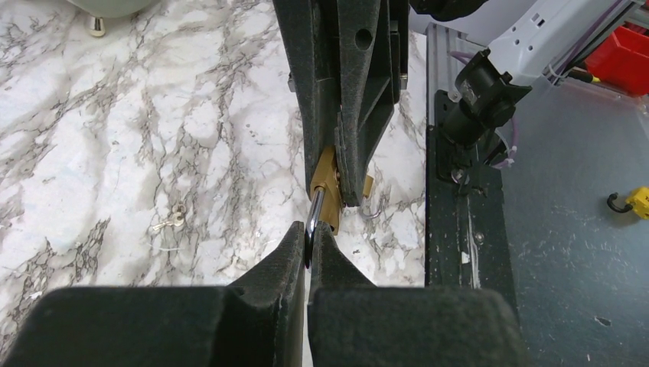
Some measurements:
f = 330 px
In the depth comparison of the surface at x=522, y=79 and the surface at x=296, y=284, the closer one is the surface at x=296, y=284.
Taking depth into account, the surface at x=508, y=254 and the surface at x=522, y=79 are 24 cm apart.
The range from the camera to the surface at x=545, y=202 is 53 cm.
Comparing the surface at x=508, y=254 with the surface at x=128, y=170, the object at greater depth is the surface at x=508, y=254.
